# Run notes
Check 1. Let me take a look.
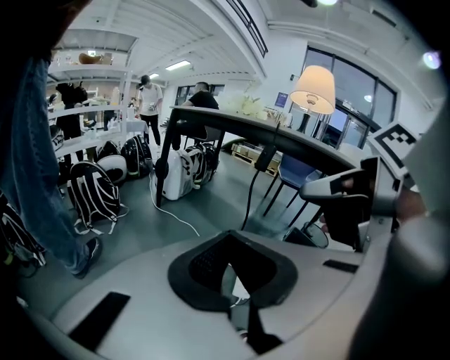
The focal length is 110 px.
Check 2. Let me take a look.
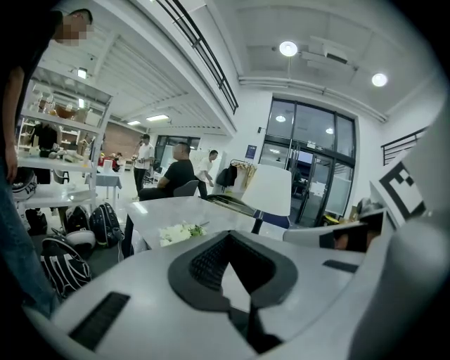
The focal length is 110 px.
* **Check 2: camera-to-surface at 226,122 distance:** 114 inches
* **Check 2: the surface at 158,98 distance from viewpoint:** 89 inches
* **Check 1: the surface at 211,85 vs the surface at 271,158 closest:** The surface at 271,158
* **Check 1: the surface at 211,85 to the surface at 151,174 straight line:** 184 inches
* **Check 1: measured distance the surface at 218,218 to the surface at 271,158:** 30 inches
